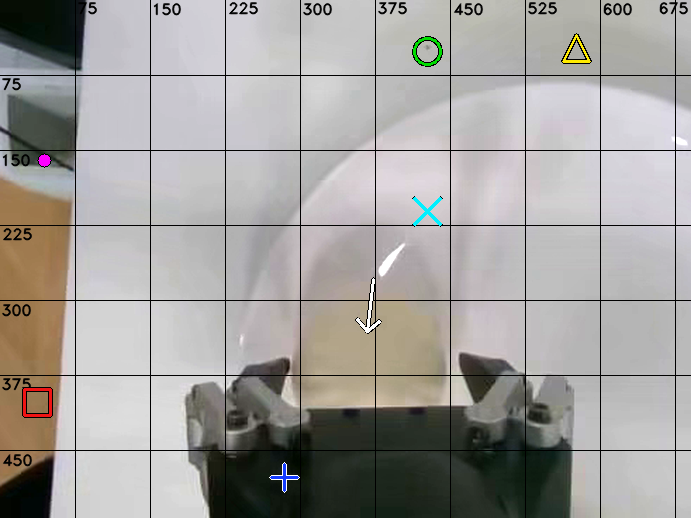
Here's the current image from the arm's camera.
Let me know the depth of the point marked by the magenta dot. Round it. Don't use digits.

eighty-eight centimetres

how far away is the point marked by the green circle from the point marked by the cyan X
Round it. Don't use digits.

nine centimetres

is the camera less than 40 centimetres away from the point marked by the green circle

yep

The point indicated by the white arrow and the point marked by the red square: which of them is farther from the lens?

the point marked by the red square

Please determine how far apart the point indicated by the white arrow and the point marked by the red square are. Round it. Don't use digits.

one hundred nineteen centimetres

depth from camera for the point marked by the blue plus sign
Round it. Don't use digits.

thirteen centimetres

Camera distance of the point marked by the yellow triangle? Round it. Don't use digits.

twenty-five centimetres

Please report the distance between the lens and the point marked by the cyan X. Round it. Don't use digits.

twenty-four centimetres

